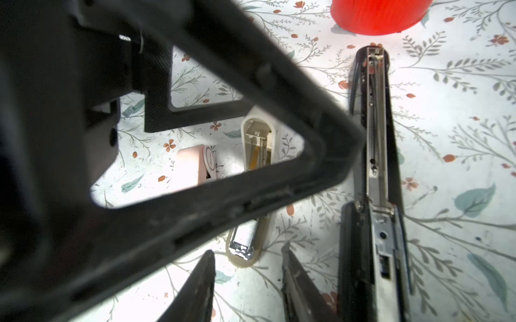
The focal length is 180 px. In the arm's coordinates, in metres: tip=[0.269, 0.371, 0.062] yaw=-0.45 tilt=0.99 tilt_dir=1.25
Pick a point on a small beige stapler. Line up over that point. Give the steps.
Small beige stapler: at (251, 242)
Where the gripper would land: (258, 260)
Error right in the image ≈ -0.003 m
Error up in the image ≈ 0.011 m
Image right, in the arm's axes = (cos(yaw), sin(yaw)) = (cos(-0.45), sin(-0.45)) = (0.900, -0.435)
Image up, in the arm's axes = (-sin(yaw), cos(yaw)) = (0.435, 0.900)
Move = error right * image right + error up * image up = -0.003 * (0.900, -0.435) + 0.011 * (0.435, 0.900) = (0.002, 0.011) m
Target = tip + move = (0.269, 0.371) + (0.002, 0.011) = (0.271, 0.382) m
Distance to move = sqrt(0.002^2 + 0.011^2) = 0.011 m
Lined up before the move (within 0.02 m)? 0.011 < 0.02, so yes
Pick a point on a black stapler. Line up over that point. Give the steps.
Black stapler: at (375, 139)
Where the gripper would land: (258, 260)
Error right in the image ≈ 0.091 m
Error up in the image ≈ 0.071 m
Image right, in the arm's axes = (cos(yaw), sin(yaw)) = (cos(-0.45), sin(-0.45)) = (0.900, -0.435)
Image up, in the arm's axes = (-sin(yaw), cos(yaw)) = (0.435, 0.900)
Move = error right * image right + error up * image up = 0.091 * (0.900, -0.435) + 0.071 * (0.435, 0.900) = (0.113, 0.024) m
Target = tip + move = (0.269, 0.371) + (0.113, 0.024) = (0.382, 0.395) m
Distance to move = sqrt(0.113^2 + 0.024^2) = 0.116 m
Lined up before the move (within 0.02 m)? 0.116 >= 0.02, so no
